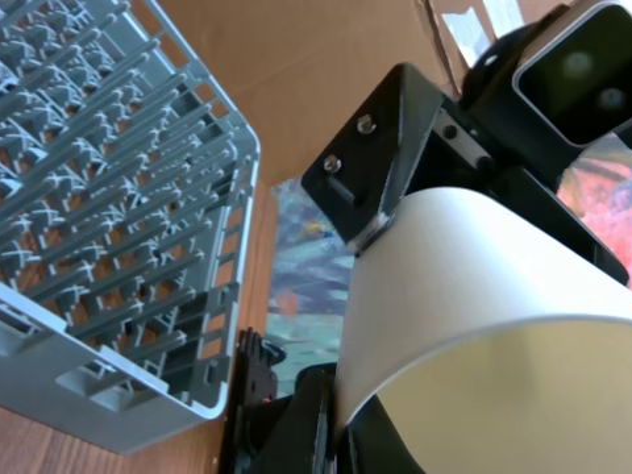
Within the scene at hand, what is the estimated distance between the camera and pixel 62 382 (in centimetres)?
31.5

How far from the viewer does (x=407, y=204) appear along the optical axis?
126 mm

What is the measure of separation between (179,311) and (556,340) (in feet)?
1.45

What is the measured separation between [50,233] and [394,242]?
406mm

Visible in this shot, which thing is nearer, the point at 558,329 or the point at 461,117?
the point at 558,329

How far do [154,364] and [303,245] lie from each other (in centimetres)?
60.2

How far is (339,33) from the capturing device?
73.7 cm

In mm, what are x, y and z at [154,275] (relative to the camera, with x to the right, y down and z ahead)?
(-179, 43, 484)

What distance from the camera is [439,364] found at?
13.3 centimetres

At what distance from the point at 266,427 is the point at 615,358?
0.45 metres

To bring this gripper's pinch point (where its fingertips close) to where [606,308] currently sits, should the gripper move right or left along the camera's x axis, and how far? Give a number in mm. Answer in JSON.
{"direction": "right", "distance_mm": 43}

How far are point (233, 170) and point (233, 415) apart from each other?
0.35 m

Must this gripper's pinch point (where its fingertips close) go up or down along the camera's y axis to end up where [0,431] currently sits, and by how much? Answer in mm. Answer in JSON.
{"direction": "down", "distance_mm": 108}

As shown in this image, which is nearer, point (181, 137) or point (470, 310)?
point (470, 310)

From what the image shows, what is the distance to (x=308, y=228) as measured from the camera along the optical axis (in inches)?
39.08

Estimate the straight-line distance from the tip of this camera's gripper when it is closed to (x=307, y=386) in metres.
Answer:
0.01

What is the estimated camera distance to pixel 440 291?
8.1 centimetres

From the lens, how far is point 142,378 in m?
0.32

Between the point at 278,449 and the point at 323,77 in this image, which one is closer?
the point at 278,449

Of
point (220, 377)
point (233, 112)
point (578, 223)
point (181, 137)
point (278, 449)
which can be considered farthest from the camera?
point (233, 112)

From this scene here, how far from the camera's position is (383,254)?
111mm

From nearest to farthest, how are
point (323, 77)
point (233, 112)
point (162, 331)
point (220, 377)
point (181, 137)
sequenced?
point (220, 377), point (162, 331), point (181, 137), point (233, 112), point (323, 77)

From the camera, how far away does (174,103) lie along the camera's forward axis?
639mm

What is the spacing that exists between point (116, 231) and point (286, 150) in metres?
0.45

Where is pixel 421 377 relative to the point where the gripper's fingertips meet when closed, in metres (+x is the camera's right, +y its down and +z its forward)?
(0.029, 0.010, 0.036)

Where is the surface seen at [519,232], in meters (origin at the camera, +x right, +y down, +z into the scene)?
(0.048, -0.001, 0.099)

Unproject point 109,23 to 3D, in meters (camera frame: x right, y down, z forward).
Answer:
(-0.264, -0.274, 0.557)
